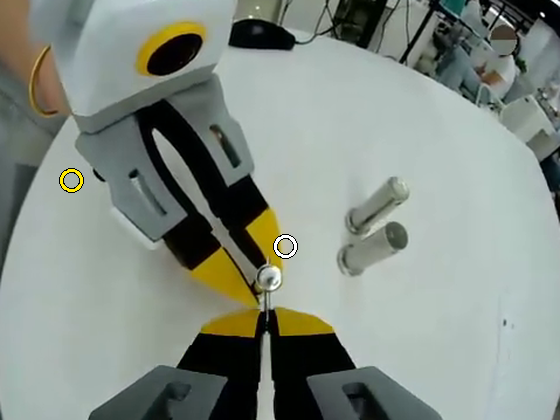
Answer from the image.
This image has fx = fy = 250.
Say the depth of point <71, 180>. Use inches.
6.8 inches
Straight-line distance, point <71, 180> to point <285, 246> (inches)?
8.2 inches
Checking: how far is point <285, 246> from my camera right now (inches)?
7.7 inches
